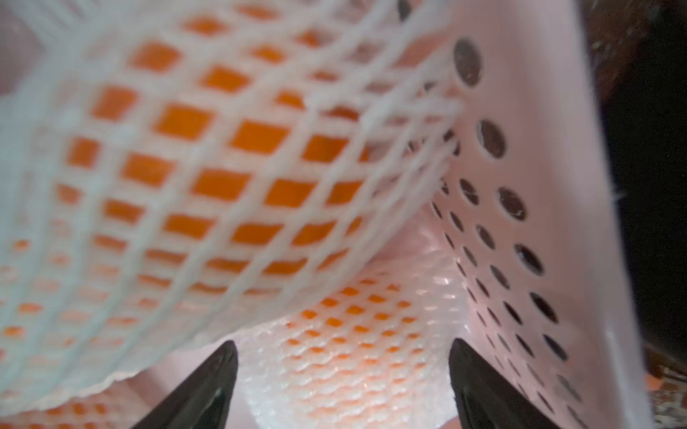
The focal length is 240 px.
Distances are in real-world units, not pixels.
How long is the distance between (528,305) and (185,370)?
6.72 inches

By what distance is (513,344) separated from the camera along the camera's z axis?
88 mm

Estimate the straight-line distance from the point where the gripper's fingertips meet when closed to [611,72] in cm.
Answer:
17.2

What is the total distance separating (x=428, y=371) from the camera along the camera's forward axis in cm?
10.0

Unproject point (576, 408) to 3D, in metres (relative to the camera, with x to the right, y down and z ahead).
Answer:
(0.068, 0.053, 0.070)

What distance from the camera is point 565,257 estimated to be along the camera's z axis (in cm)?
4.7

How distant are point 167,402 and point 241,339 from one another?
31mm

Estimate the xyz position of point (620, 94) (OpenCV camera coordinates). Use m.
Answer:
(0.126, -0.051, 0.109)

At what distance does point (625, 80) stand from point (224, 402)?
0.210 metres

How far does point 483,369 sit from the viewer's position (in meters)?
0.076

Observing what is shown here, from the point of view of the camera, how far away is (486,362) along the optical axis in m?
0.079

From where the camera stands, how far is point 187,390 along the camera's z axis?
68 millimetres

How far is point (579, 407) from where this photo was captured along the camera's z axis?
2.69 inches

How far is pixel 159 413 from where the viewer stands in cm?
6.1

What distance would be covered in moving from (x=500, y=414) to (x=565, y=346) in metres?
0.025

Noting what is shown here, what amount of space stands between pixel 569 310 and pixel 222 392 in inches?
4.06

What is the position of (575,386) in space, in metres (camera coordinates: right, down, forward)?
(0.063, 0.044, 0.065)

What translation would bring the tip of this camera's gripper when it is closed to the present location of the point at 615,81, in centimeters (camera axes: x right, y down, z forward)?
(12.9, -10.9, 1.8)

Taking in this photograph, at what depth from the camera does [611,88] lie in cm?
11.3

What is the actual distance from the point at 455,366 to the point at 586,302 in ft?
0.188
